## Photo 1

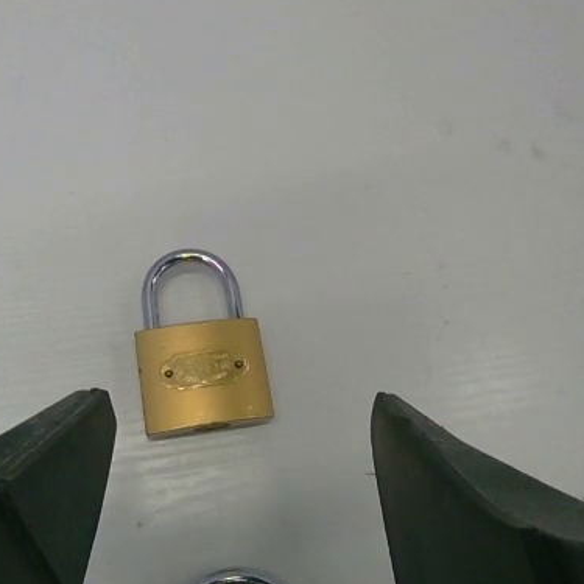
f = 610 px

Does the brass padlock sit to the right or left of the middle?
left
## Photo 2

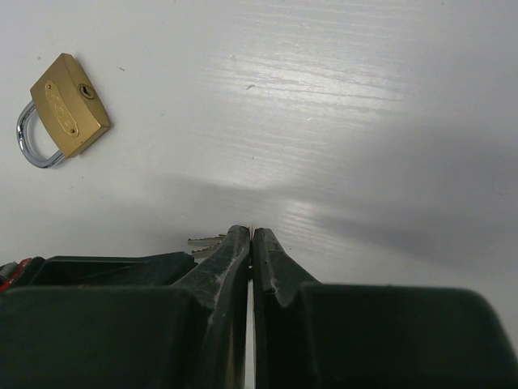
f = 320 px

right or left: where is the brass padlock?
left
